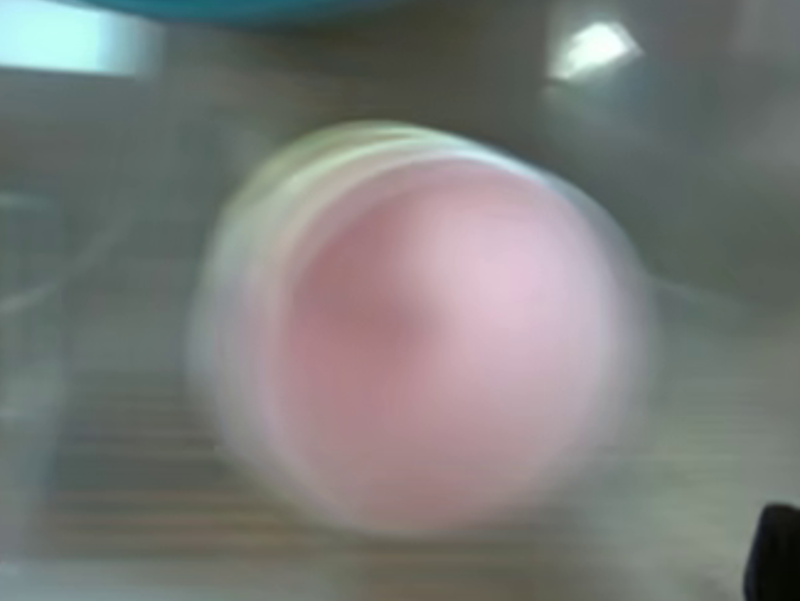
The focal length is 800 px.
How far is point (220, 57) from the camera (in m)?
0.252
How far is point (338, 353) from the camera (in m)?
0.147
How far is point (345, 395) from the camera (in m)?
0.150
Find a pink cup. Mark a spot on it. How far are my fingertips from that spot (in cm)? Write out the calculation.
Where the fingertips would meet: at (364, 543), depth ≈ 9.5 cm
Pink cup: at (417, 341), depth ≈ 14.8 cm
Forward = object depth - fingertip depth = 14.8 - 9.5 = 5.3 cm
Right of the fingertips ≈ 0.9 cm
Down from the fingertips ≈ -1.9 cm
Straight-line distance = √(forward² + right² + down²) = √(5.3² + 0.9² + (-1.9)²) = 5.7 cm
